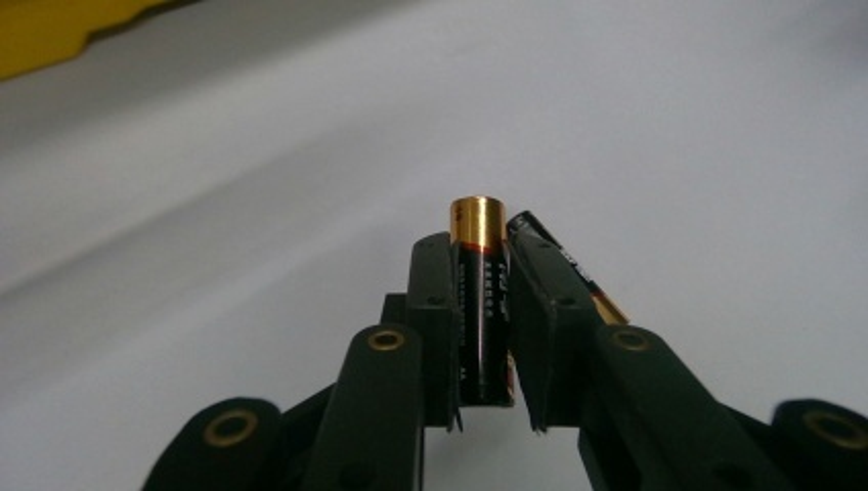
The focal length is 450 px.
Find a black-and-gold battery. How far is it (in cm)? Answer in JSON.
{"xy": [478, 209], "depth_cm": 10.0}
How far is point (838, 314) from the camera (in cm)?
15.7
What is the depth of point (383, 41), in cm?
20.0
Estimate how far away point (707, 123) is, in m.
0.195
